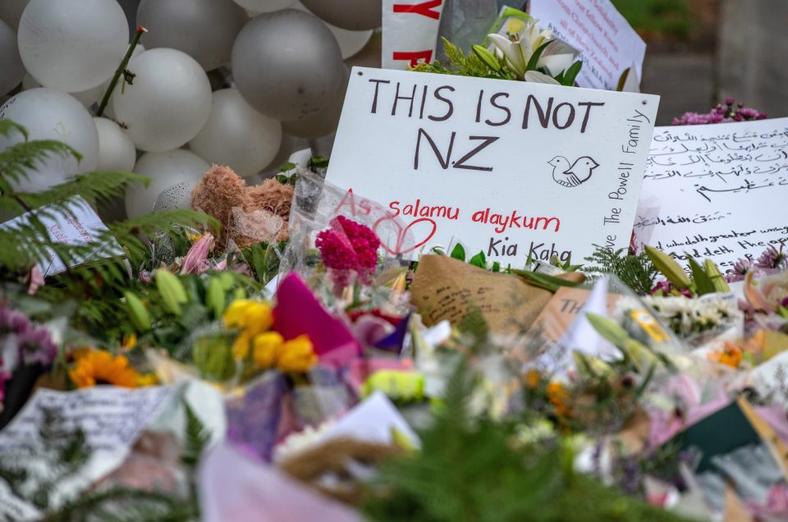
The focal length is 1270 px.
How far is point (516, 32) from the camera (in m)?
2.136
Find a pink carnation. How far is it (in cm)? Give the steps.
Pixel: (348, 248)
Edge pixels: (322, 231), (374, 267)
Apparent size = √((374 - 322)² + (267 - 231)²) = 63 px
True size ≈ 8.3 cm
Depth = focal length · true size / apparent size = 1270 · 8.3 / 63 = 167.3 cm
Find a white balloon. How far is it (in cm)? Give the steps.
Pixel: (163, 100)
Edge pixels: (144, 150), (182, 52)
Apparent size = √((182 - 144)² + (150 - 52)²) = 105 px
True size ≈ 18.5 cm
Depth = focal length · true size / apparent size = 1270 · 18.5 / 105 = 223.8 cm
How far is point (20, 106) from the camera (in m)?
2.003
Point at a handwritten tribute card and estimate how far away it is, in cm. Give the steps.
Pixel: (494, 161)
Edge pixels: (334, 144), (642, 178)
Apparent size = √((642 - 334)² + (178 - 144)²) = 310 px
True size ≈ 47.5 cm
Depth = focal length · true size / apparent size = 1270 · 47.5 / 310 = 194.6 cm
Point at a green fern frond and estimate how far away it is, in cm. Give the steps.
Pixel: (84, 188)
Edge pixels: (0, 203), (148, 176)
Apparent size = √((148 - 0)² + (203 - 176)²) = 150 px
True size ≈ 18.7 cm
Depth = focal length · true size / apparent size = 1270 · 18.7 / 150 = 158.3 cm
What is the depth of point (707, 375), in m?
1.376
